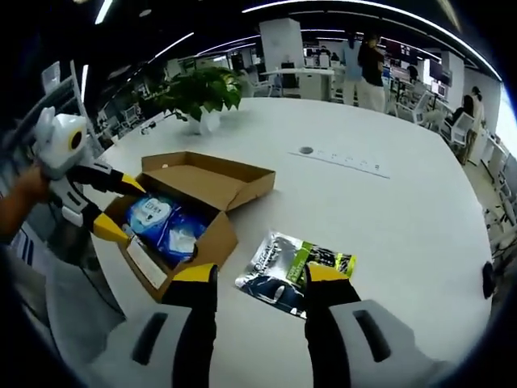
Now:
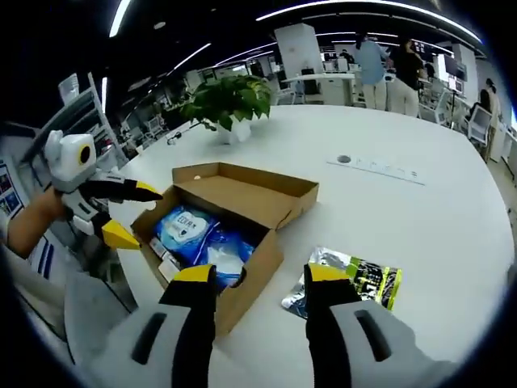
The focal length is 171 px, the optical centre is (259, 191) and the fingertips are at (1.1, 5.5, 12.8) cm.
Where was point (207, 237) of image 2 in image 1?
[169, 220]
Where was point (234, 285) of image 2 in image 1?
[187, 261]
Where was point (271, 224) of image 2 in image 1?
[222, 206]
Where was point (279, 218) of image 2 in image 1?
[229, 200]
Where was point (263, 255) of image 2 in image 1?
[216, 236]
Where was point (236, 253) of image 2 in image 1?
[193, 234]
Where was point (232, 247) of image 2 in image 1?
[190, 229]
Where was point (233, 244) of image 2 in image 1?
[192, 226]
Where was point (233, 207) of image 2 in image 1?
[193, 192]
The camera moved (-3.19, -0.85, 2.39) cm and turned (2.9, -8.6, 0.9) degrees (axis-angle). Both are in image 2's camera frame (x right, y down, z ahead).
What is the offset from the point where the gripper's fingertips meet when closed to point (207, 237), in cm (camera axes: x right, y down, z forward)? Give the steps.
Same point in image 1: (169, 220)
Lens distortion: too large to triangulate
Depth ≈ 28.1 cm
Right of the camera ≈ -9.0 cm
Down from the camera ≈ 8.1 cm
From the fingertips = (right, down, depth) - fingertips = (-9.0, 8.1, 28.1) - (1.1, 5.5, 12.8) = (-10.1, 2.6, 15.3) cm
Between the fingers? no
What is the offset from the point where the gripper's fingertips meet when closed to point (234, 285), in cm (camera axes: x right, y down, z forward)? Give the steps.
Same point in image 1: (187, 261)
Lens distortion: too large to triangulate
Depth ≈ 17.3 cm
Right of the camera ≈ -2.8 cm
Down from the camera ≈ 10.9 cm
From the fingertips = (right, down, depth) - fingertips = (-2.8, 10.9, 17.3) - (1.1, 5.5, 12.8) = (-3.9, 5.4, 4.5) cm
Between the fingers? no
